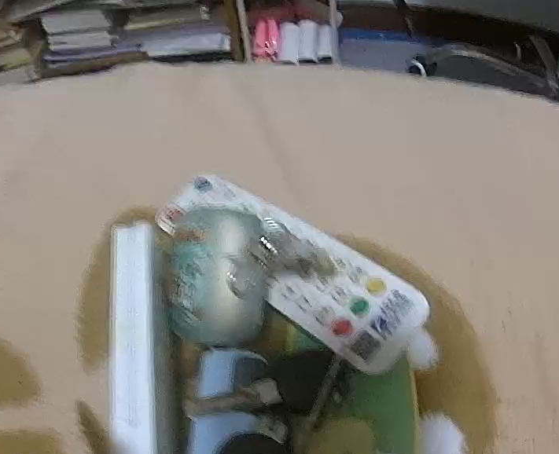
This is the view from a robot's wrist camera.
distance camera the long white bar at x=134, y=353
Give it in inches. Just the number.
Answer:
6.6
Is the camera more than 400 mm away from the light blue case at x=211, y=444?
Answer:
no
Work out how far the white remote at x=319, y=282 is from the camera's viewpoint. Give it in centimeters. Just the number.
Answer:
20.6
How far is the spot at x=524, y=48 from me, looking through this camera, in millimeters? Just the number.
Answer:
1109
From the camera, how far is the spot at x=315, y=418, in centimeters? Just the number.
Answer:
17.8
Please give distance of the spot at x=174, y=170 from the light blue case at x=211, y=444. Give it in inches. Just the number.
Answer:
6.8
